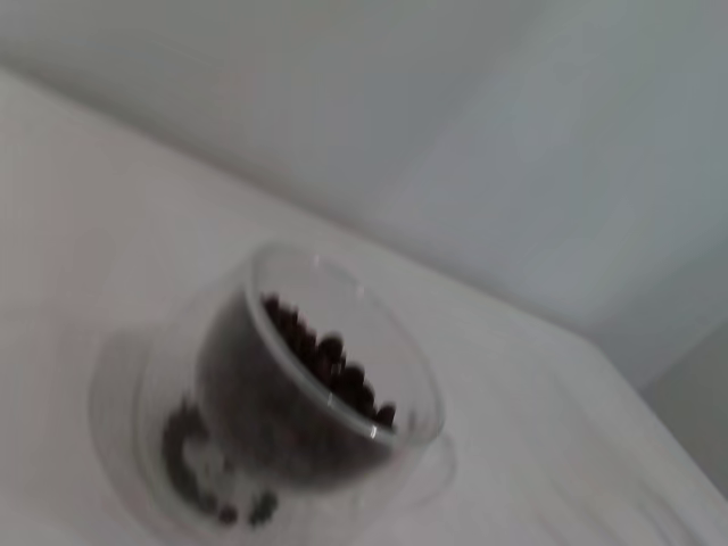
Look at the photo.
[INFO] closest between pixel [272, 389] and pixel [263, 165]: Pixel [272, 389]
[INFO] depth separation pixel [65, 342] to pixel [112, 124]: 15.9 cm
[INFO] estimated depth of pixel [265, 131]: 46.6 cm
[INFO] depth of pixel [243, 25]: 40.9 cm
[INFO] pixel [329, 385] z distance from camera: 24.6 cm
